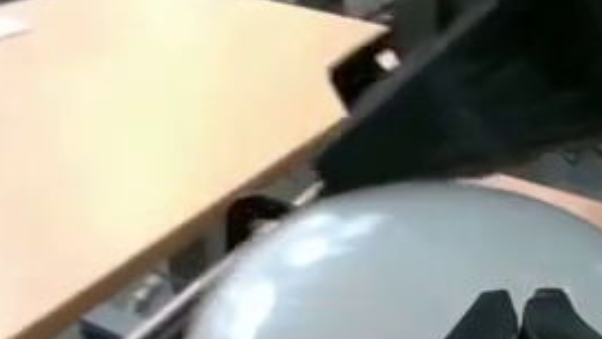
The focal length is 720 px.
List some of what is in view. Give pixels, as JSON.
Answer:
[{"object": "white globe", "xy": [381, 320]}]

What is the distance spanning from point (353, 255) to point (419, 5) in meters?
0.095

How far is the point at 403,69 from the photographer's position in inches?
6.53

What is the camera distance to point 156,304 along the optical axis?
2.247 ft

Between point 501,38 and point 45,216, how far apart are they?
68.3cm

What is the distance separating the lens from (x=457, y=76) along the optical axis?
166 mm

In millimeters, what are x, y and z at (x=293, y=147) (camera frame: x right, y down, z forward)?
(-5, -26, 894)

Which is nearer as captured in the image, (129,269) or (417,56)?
(417,56)

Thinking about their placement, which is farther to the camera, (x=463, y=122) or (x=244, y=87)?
(x=244, y=87)

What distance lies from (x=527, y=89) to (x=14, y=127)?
876 millimetres

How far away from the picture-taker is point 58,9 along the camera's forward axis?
135.4 centimetres

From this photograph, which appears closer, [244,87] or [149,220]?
[149,220]

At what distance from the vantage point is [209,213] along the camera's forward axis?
2.573 feet

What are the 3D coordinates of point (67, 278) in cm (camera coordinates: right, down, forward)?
(-20.3, 9.8, 69.1)

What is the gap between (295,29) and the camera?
125.1 cm

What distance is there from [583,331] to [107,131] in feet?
2.942

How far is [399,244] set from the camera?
0.137 m

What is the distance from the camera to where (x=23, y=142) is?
0.918 metres
